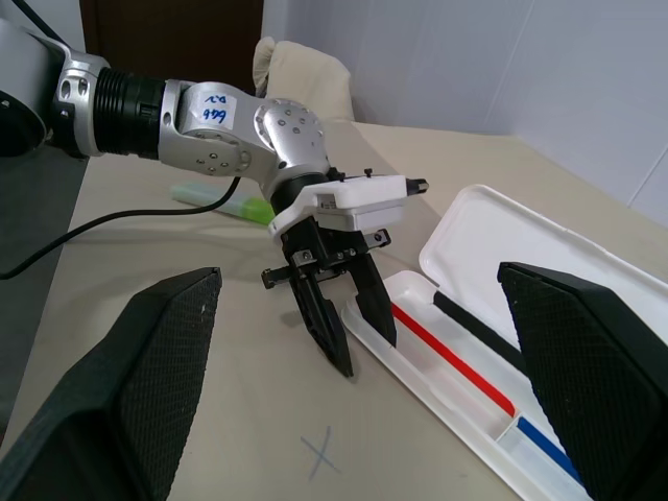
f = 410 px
Give me the depth of the red marker located at (x=453, y=359).
Answer:
30.6cm
Give me the depth of the spot at (x=518, y=412).
Answer:
27.3cm
Give me the depth of the pen-drawn cross located at (x=318, y=455).
Answer:
23.0cm
